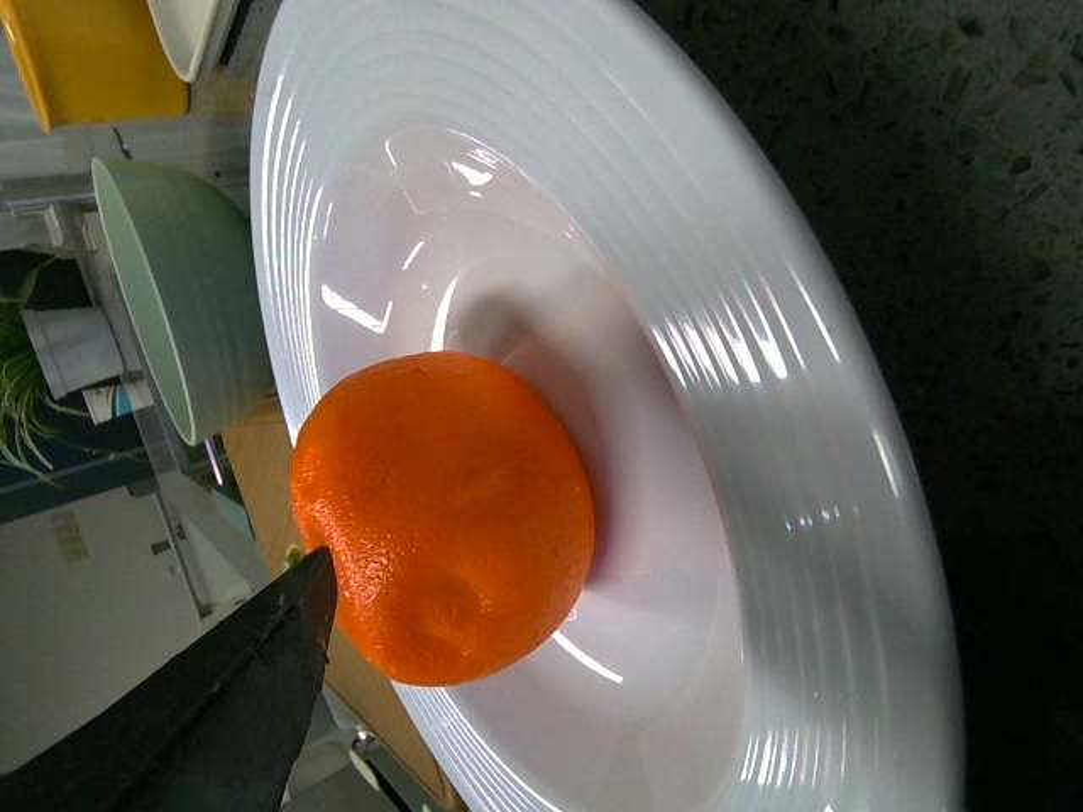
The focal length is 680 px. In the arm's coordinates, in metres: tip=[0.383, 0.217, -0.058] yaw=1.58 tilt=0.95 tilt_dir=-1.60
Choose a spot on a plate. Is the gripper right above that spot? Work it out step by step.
Plate: at (544, 232)
Spot straight below the gripper: (629, 548)
Offset right in the picture ≈ -0.048 m
Offset up in the picture ≈ 0.036 m
Picture right, in the arm's axes = (cos(yaw), sin(yaw)) = (cos(1.58), sin(1.58)) = (-0.009, 1.000)
Picture up, in the arm's axes = (-sin(yaw), cos(yaw)) = (-1.000, -0.009)
Move = offset right × picture right + offset up × picture up = -0.048 × (-0.009, 1.000) + 0.036 × (-1.000, -0.009) = (-0.036, -0.048) m
New position = tip + move = (0.383, 0.217) + (-0.036, -0.048) = (0.347, 0.169) m
Length of the move = √((-0.036)² + (-0.048)²) = 0.060 m
Lined up (within 0.02 m)? 0.060 ≥ 0.02, so no
